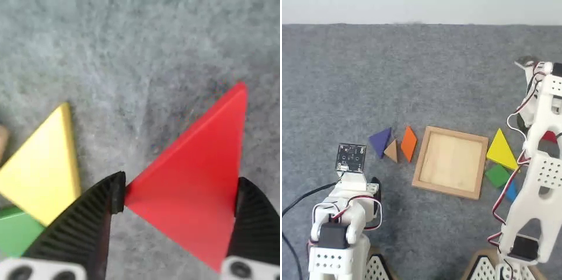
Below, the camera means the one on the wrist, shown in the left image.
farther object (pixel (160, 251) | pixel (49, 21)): Pixel (160, 251).
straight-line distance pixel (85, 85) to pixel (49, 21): 31 mm.
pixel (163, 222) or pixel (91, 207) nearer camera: Pixel (91, 207).
